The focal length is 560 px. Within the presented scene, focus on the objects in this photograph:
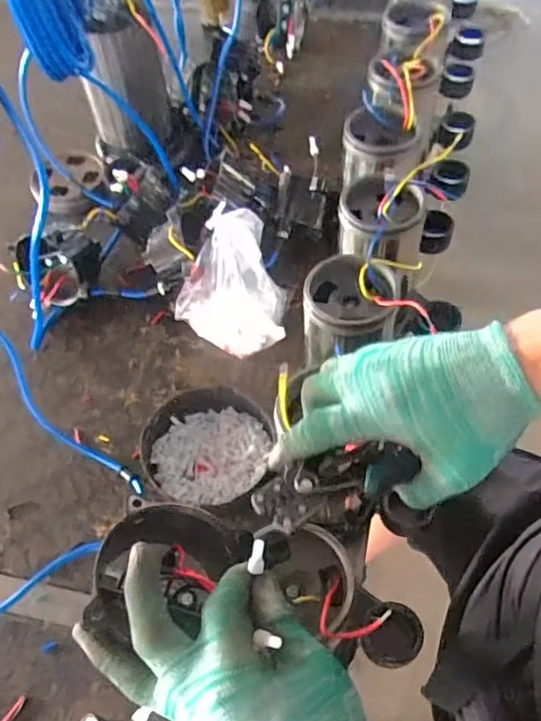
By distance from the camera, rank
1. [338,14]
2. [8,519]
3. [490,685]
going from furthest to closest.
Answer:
[338,14] → [8,519] → [490,685]

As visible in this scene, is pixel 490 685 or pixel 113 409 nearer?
pixel 490 685

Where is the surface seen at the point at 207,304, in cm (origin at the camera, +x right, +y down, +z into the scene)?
(-8.0, -6.6, 73.6)

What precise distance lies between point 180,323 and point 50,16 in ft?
1.083

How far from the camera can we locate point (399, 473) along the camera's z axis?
13.55 inches

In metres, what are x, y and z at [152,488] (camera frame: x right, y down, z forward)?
(-0.127, 0.140, 0.590)

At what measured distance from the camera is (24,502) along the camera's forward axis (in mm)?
615

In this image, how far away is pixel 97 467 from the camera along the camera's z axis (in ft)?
2.074

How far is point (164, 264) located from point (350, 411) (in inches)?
18.55

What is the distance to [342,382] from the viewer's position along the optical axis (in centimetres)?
36.2

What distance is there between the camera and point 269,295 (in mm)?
709

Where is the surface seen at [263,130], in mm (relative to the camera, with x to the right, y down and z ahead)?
(-11, -375, 1005)

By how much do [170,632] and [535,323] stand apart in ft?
0.929

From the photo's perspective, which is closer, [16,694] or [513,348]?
[513,348]

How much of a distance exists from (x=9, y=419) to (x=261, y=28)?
0.865 metres

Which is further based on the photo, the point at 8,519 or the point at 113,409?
the point at 113,409

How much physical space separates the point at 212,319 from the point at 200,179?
18.6 centimetres

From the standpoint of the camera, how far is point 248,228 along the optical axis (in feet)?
2.297

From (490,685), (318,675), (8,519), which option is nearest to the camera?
(318,675)

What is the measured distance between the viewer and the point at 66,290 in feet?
2.631

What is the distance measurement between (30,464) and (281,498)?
42.0cm

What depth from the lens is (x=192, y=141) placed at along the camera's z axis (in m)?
0.955

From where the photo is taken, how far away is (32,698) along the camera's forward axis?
1.620 ft
